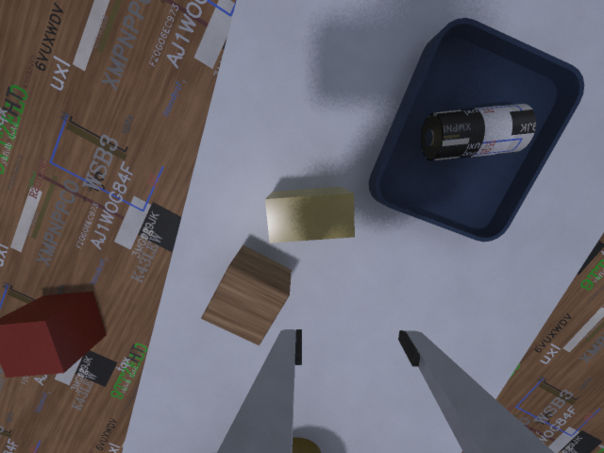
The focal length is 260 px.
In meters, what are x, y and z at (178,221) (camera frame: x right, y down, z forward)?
(-0.105, -0.004, 0.221)

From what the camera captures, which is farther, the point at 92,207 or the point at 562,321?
the point at 562,321

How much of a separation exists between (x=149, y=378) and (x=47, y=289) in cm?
12.5

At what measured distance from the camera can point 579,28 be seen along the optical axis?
18.9cm

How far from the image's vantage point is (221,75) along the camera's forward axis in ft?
0.635

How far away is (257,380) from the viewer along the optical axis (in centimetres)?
8.1

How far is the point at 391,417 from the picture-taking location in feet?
0.888

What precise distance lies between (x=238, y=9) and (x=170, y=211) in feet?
0.523

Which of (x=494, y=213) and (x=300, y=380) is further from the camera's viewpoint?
(x=300, y=380)

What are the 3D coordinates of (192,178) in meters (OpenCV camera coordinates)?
(-0.089, -0.039, 0.211)

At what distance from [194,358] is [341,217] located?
0.202 meters

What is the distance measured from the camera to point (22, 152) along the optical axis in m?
0.207

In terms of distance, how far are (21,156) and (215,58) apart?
17.5 cm

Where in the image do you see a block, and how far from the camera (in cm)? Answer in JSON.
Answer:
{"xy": [310, 214], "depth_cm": 17.1}

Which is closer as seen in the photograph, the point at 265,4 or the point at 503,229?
the point at 265,4

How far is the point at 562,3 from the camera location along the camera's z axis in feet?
0.607

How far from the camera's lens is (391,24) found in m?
0.187

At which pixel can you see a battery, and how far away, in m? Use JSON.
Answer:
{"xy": [478, 131], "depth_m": 0.170}

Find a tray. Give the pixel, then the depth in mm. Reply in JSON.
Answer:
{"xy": [466, 82], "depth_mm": 194}

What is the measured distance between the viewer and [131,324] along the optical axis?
0.244m
